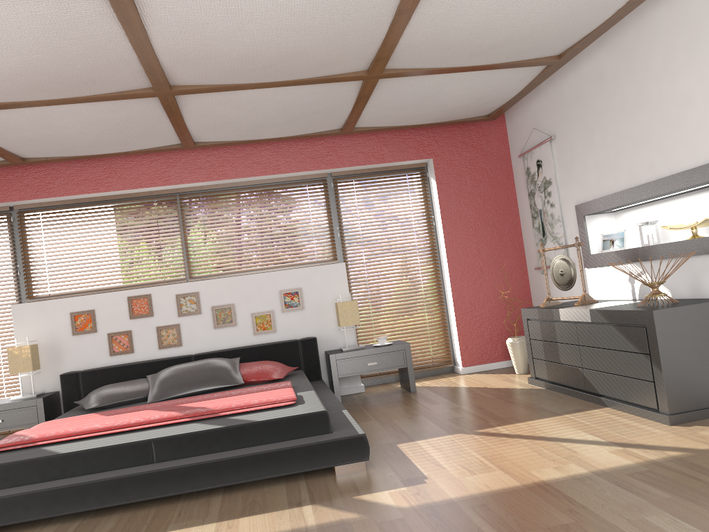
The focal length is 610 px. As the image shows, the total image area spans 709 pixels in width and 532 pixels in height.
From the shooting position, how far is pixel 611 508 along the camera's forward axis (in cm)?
227

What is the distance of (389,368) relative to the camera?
5.23 m

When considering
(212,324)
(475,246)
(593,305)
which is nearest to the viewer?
(593,305)

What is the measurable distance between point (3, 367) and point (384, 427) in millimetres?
3591

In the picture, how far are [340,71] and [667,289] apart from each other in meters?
2.57

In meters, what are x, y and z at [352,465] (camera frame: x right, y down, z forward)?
(-0.01, 1.03, 3.16)

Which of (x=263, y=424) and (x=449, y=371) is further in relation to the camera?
(x=449, y=371)

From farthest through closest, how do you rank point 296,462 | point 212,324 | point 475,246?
1. point 475,246
2. point 212,324
3. point 296,462

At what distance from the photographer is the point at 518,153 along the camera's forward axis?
5900 millimetres

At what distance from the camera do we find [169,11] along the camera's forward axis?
9.65 feet

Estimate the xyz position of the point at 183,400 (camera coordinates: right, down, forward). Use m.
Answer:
(-1.16, 0.91, 4.17)

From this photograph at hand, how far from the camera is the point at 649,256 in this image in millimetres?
4105

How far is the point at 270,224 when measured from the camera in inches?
234

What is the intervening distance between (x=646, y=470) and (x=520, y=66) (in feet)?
9.58

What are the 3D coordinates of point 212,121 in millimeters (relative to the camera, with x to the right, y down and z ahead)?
(-1076, -1097, 4667)

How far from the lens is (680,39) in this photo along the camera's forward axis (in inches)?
142

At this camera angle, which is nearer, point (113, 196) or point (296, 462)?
point (296, 462)

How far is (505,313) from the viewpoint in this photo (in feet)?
19.6

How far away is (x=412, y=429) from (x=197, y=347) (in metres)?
2.35

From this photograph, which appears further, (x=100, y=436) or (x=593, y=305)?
(x=593, y=305)

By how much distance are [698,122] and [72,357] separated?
5.00 meters

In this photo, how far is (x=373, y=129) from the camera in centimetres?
561

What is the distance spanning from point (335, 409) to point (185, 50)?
2.32 metres
